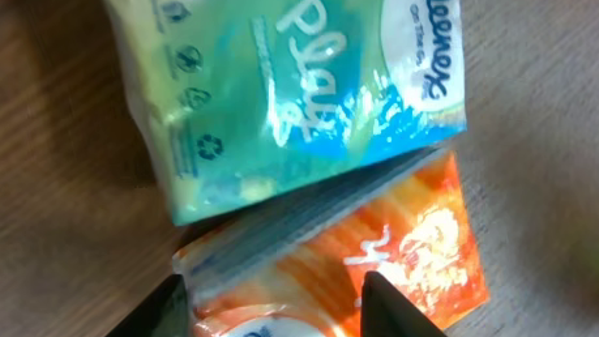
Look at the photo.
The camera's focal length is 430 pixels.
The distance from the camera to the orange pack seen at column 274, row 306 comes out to 9.5 cm.
